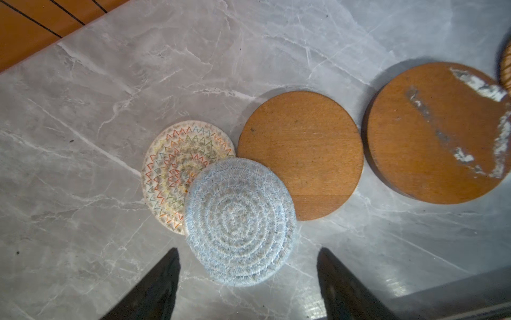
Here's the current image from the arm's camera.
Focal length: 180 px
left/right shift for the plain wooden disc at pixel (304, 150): right by 51 mm
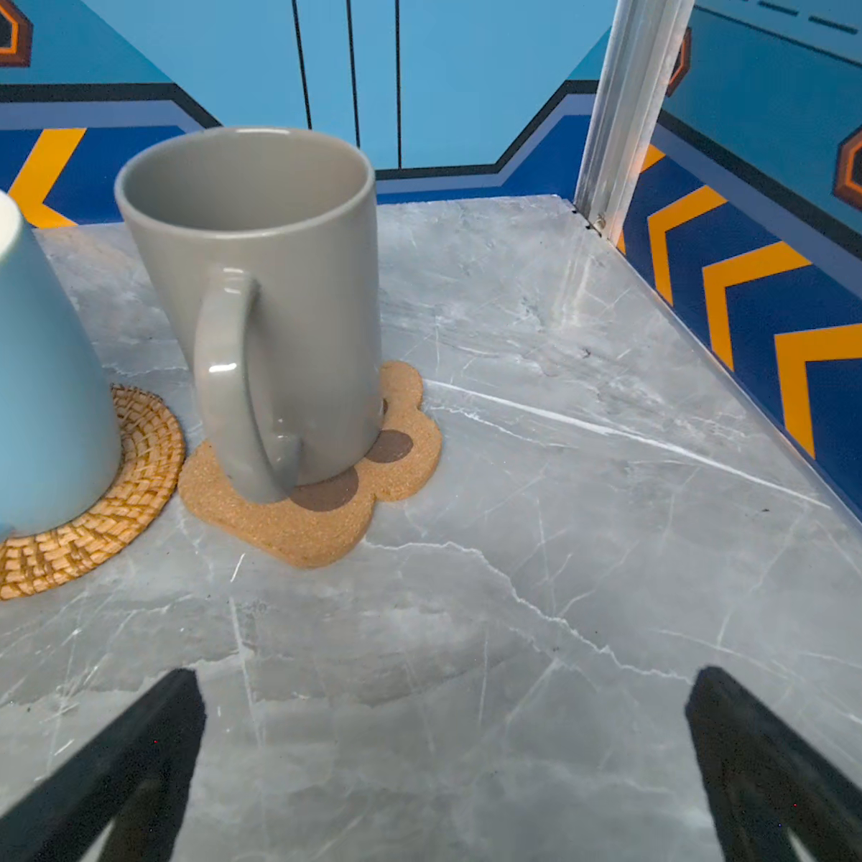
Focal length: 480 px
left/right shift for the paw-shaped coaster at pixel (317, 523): left by 56 mm
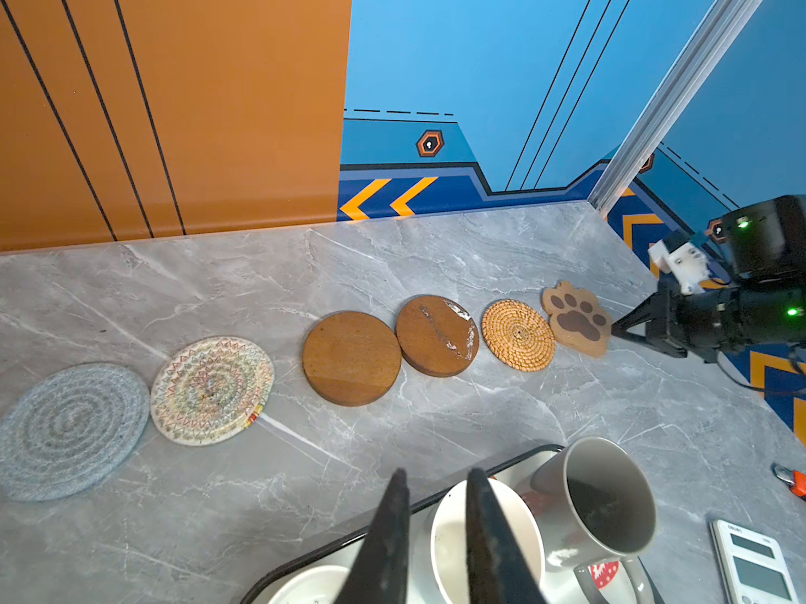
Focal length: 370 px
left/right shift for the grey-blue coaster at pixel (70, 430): left by 310 mm
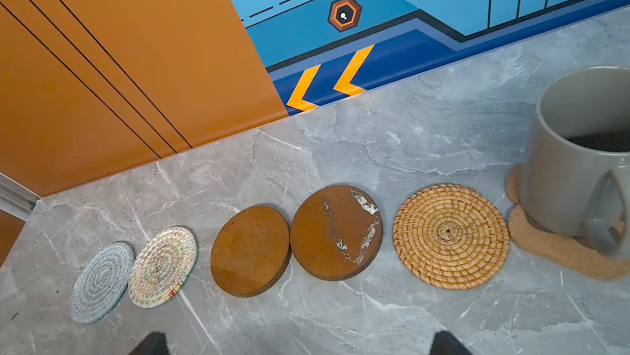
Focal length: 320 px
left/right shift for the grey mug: right by 196 mm
